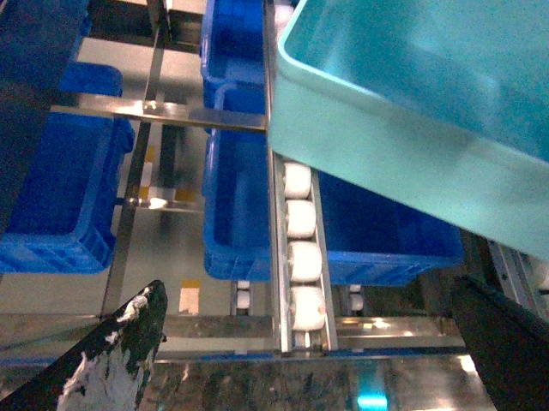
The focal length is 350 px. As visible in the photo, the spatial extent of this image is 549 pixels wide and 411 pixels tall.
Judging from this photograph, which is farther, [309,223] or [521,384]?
[309,223]

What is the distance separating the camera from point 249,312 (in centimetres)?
62.0

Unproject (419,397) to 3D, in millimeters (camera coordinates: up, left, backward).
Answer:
(-123, -92, -227)

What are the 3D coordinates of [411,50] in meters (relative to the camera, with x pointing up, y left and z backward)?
(0.187, -0.151, -0.399)

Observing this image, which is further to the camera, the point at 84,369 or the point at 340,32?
the point at 340,32

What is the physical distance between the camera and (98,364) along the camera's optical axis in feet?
0.22

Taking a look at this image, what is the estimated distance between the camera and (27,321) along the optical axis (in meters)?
0.54

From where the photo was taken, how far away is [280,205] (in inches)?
10.78

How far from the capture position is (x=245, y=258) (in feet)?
1.58

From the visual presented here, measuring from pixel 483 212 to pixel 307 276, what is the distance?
0.14 meters

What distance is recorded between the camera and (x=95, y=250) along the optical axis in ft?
1.69

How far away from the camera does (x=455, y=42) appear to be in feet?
1.30

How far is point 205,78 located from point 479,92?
422 mm

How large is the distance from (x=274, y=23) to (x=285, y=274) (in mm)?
265

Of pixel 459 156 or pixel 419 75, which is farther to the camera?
pixel 419 75

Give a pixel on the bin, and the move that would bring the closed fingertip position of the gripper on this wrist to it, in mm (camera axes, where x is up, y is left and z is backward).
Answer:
[403, 112], offset (79, -61, -96)

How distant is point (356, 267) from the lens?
22.29 inches

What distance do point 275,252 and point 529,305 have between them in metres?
0.49
